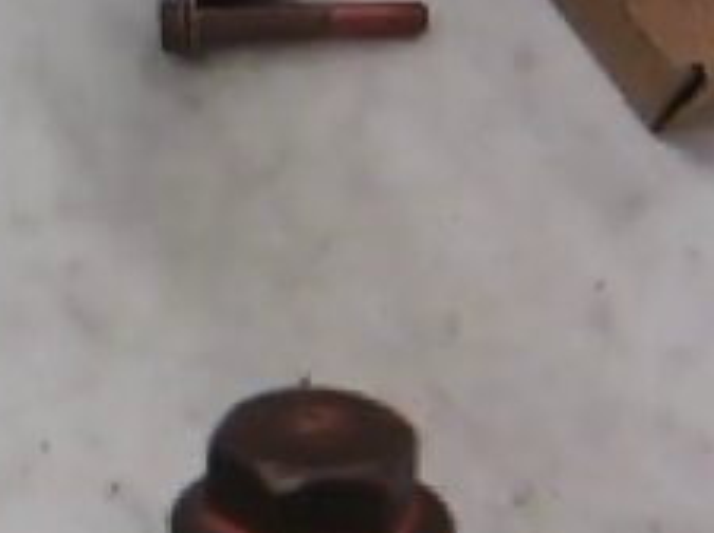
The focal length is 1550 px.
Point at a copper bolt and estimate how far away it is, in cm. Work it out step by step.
Location: (195, 26)
Endpoints: (160, 26), (426, 26)
Size in pixels = 426 − 160 = 266 px
Real size ≈ 7.3 cm
Distance = focal length × real size / size in pixels = 1550 × 7.3 / 266 = 42.5 cm
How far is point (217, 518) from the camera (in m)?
0.108
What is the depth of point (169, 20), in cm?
41.8
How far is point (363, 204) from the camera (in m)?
0.416
